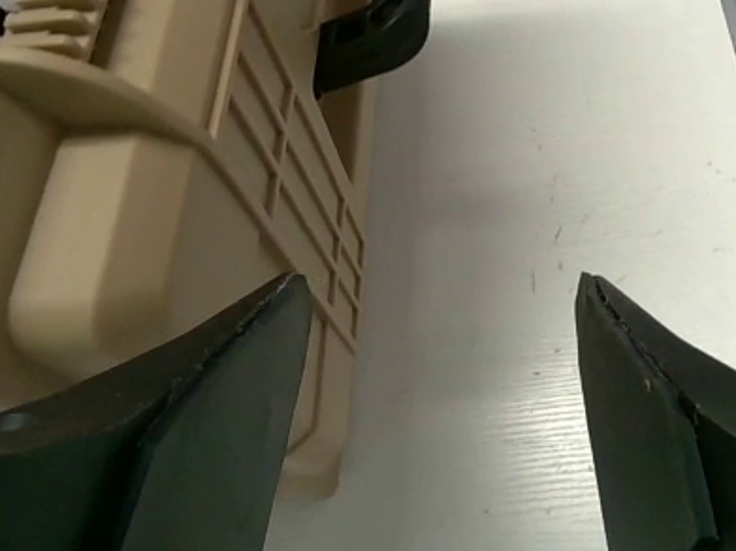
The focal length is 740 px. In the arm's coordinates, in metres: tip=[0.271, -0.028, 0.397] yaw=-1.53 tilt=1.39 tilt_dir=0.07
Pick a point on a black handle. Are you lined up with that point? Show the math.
Black handle: pixel (373, 38)
Going straight down, the gripper lands at: (561, 513)
Offset right in the picture ≈ -0.042 m
Offset up in the picture ≈ 0.128 m
Picture right, in the arm's axes = (cos(yaw), sin(yaw)) = (cos(-1.53), sin(-1.53)) = (0.041, -0.999)
Picture up, in the arm's axes = (-sin(yaw), cos(yaw)) = (0.999, 0.041)
Move = offset right * picture right + offset up * picture up = -0.042 * (0.041, -0.999) + 0.128 * (0.999, 0.041) = (0.126, 0.047) m
Target = tip + move = (0.271, -0.028) + (0.126, 0.047) = (0.397, 0.019) m
Length of the move = sqrt(0.126^2 + 0.047^2) = 0.134 m
Lined up (within 0.02 m)? 0.134 >= 0.02, so no
